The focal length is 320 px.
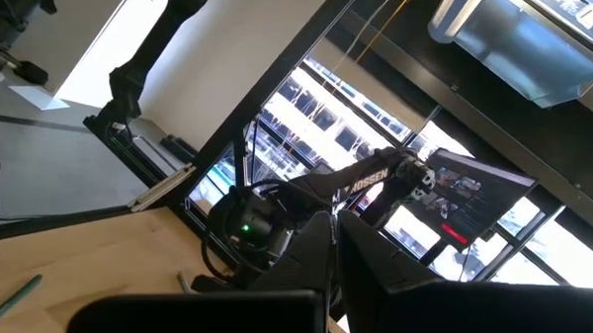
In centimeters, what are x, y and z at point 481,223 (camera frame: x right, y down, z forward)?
(57.7, 17.9, 98.6)

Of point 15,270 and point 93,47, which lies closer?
point 15,270

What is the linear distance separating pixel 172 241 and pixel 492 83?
327.2 cm

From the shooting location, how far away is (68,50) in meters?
2.558

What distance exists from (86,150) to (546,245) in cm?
423.8

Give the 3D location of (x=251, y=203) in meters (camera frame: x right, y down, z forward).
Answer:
(-0.060, 0.049, 0.430)

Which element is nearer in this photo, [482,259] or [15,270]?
[15,270]

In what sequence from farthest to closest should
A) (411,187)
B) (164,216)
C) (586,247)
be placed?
(586,247)
(164,216)
(411,187)

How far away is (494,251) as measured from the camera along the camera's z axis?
3269 millimetres

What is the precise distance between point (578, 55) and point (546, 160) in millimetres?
1162

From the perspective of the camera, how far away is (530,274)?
3.172 metres

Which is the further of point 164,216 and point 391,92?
point 391,92

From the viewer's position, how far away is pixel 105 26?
248.3cm

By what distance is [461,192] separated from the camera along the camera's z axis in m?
1.155

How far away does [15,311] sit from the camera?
32.0 cm

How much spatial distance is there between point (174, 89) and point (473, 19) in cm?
278.3

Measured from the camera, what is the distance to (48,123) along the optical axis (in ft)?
7.782

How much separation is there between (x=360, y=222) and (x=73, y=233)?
49.8 cm

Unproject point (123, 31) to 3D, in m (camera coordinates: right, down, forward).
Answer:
(-1.431, -1.116, 2.646)

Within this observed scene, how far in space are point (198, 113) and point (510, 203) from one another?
2956 millimetres

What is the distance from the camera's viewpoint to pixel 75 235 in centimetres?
45.5

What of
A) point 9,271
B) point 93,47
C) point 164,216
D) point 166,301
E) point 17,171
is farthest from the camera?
point 93,47

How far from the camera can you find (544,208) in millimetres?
3112
